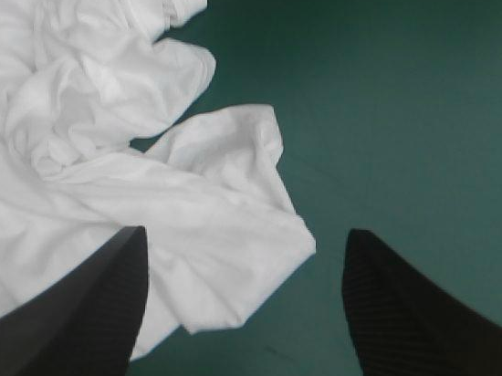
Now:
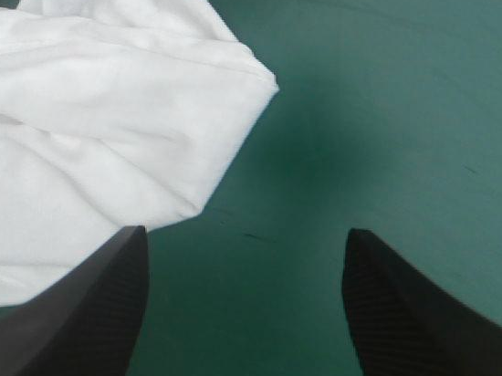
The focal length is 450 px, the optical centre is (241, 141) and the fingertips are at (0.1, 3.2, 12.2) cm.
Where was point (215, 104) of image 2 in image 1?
[274, 253]
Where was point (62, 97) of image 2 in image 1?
[169, 223]
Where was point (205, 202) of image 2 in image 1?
[248, 318]
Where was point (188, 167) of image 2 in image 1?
[245, 291]
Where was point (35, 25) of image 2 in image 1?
[165, 172]
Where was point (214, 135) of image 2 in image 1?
[269, 273]
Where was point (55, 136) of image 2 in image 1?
[155, 247]
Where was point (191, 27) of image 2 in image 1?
[268, 198]
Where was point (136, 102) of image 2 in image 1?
[220, 239]
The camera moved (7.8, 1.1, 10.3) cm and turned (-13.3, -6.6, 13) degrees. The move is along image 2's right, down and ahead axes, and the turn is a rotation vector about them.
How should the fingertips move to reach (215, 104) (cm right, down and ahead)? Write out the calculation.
Same point in image 1: (274, 253)
Lens distortion: small
Without the rotation = (274, 253) rotated by (13.3, 6.6, -13) degrees = (337, 132)
Parallax in x = 337 - 215 = 122 px
Pixels from centre = 337 - 241 = 96 px
Depth = (focal length · move right - pixels from centre · move ahead) / parallax = (450 · 7.8 - 96 · 10.3) / 122 = (3510 - 988.8) / 122 = 2521.2 / 122 = 20.7 cm
Right of the camera = (x - centre x) · depth / focal length = (215 - 241) · 20.7 / 450 = -1.2 cm
Down from the camera = (y - centre y) · depth / focal length = (104 - 141) · 20.7 / 450 = -1.7 cm
From the fingertips = (right, down, depth) - fingertips = (-1.2, -1.7, 20.7) - (0.1, 3.2, 12.2) = (-1.3, -4.9, 8.5) cm
Is that point where the fingertips would close? no
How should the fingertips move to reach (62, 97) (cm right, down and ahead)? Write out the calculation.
Same point in image 1: (169, 223)
Lens distortion: small
Without the rotation = (169, 223) rotated by (13.3, 6.6, -13) degrees = (230, 126)
Parallax in x = 230 - 62 = 168 px
Pixels from centre = 230 - 241 = -11 px
Depth = (focal length · move right - pixels from centre · move ahead) / parallax = (450 · 7.8 - (-11) · 10.3) / 168 = (3510 - (-113.3)) / 168 = 3623.3 / 168 = 21.6 cm
Right of the camera = (x - centre x) · depth / focal length = (62 - 241) · 21.6 / 450 = -8.6 cm
Down from the camera = (y - centre y) · depth / focal length = (97 - 141) · 21.6 / 450 = -2.1 cm
From the fingertips = (right, down, depth) - fingertips = (-8.6, -2.1, 21.6) - (0.1, 3.2, 12.2) = (-8.7, -5.3, 9.4) cm
Is that point where the fingertips would close? no
